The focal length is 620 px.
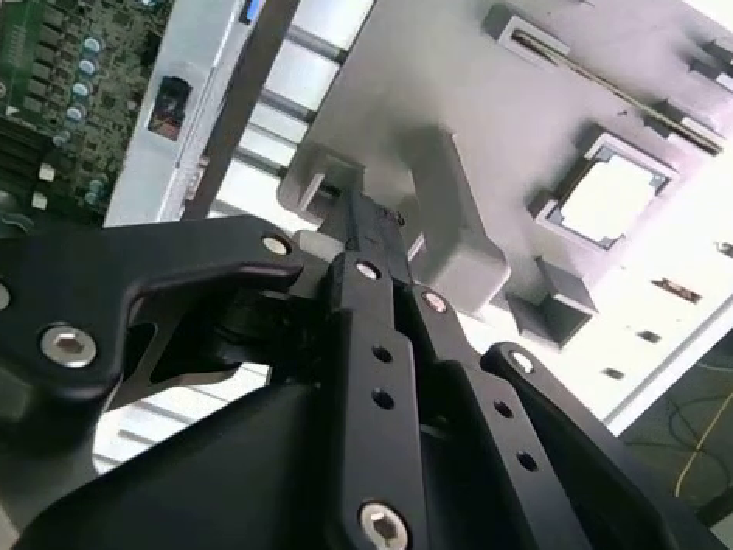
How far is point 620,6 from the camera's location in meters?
0.33

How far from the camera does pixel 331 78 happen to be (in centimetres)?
34.8

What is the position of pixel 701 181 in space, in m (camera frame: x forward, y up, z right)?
(0.392, 0.058, 0.206)

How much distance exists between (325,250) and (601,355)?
38.1cm

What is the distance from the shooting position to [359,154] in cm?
36.8

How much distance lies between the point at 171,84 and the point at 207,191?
0.19 metres

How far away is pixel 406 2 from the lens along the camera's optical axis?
12.67 inches

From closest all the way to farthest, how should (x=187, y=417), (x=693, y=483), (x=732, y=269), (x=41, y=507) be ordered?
1. (x=41, y=507)
2. (x=732, y=269)
3. (x=187, y=417)
4. (x=693, y=483)

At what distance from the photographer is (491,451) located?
0.09 meters

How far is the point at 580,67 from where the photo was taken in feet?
1.08

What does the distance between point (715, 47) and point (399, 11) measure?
0.17 metres

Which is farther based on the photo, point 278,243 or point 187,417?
point 187,417

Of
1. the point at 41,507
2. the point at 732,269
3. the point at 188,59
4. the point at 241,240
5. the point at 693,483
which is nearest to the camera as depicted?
the point at 41,507

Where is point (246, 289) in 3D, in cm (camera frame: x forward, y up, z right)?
(10.8, -0.3, -2.1)

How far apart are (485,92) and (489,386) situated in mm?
278

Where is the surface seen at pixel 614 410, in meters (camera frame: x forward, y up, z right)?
(0.499, -0.106, 0.193)

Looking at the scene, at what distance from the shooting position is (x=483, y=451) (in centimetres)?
8.9

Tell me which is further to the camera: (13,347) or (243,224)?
(243,224)

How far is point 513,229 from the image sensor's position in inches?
15.69

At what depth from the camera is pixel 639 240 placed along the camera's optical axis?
1.344 ft

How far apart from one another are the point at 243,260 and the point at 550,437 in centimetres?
6.2

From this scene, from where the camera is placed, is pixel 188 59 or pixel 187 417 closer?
pixel 188 59

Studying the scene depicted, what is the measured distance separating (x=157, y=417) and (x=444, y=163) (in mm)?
315
